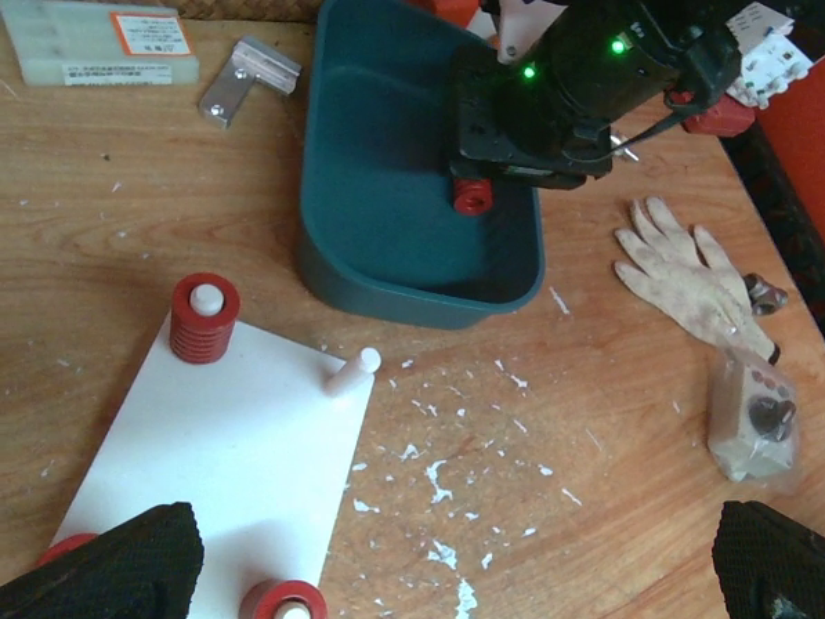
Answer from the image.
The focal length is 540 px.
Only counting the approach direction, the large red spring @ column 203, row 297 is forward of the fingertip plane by 15.3 centimetres.
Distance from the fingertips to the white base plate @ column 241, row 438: 21.9 centimetres.
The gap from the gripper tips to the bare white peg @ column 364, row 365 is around 18.0 centimetres.
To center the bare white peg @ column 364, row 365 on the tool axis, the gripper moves 4.6 centimetres to the left and 5.7 centimetres down.
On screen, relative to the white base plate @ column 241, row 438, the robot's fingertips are lower.
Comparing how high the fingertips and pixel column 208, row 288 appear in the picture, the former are lower.
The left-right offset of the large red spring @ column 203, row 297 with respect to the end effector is 11.4 centimetres to the left.
